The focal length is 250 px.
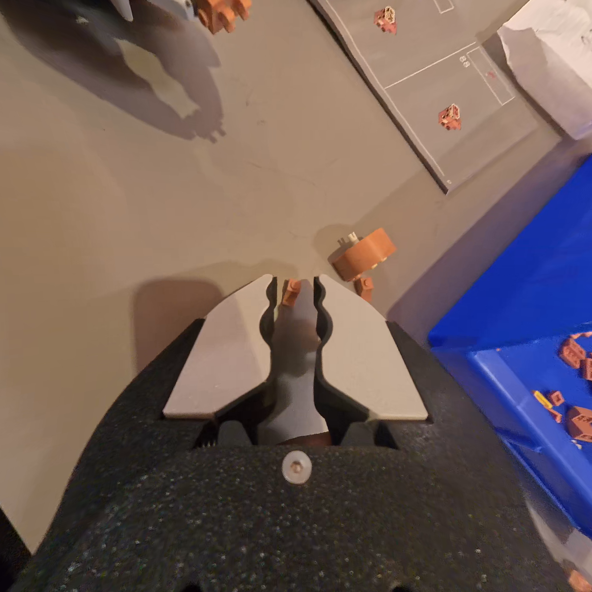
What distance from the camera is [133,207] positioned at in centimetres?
14.9

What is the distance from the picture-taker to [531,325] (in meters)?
0.102

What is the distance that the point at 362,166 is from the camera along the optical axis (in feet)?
0.604

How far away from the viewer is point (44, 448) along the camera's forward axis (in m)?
0.125

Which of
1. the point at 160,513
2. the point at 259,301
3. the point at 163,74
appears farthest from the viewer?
the point at 163,74

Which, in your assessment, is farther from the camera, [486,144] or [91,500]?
[486,144]

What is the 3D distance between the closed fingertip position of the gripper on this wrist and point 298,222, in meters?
0.047

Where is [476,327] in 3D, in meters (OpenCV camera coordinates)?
(0.097, 0.017, 0.133)

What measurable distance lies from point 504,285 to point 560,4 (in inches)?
12.04

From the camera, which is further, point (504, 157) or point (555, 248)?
point (504, 157)

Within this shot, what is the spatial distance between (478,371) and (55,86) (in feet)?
0.940

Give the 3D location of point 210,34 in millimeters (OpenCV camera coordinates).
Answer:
(-60, -183, 174)

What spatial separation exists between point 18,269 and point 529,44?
1.315 feet

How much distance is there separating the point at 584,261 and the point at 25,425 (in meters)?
0.276

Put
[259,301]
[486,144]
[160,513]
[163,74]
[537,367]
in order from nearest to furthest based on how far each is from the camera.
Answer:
[160,513] < [259,301] < [163,74] < [537,367] < [486,144]

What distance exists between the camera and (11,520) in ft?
0.387

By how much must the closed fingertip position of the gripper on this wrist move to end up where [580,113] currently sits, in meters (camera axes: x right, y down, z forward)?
(0.242, -0.146, 0.067)

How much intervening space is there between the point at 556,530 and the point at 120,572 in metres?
0.275

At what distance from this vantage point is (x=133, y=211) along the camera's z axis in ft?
0.488

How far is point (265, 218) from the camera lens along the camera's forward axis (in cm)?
16.4

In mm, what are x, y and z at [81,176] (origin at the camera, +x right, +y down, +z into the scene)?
(-126, -70, 145)

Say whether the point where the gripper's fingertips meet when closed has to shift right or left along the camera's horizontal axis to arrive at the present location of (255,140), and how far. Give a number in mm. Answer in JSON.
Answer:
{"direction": "left", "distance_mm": 28}

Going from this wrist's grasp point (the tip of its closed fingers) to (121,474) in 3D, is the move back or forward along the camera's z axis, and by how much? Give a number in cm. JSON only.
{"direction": "back", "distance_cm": 9.3}

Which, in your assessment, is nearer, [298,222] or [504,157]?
[298,222]

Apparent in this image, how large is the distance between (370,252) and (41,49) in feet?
0.762

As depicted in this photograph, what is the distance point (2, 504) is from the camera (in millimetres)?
118

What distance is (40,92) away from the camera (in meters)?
0.147
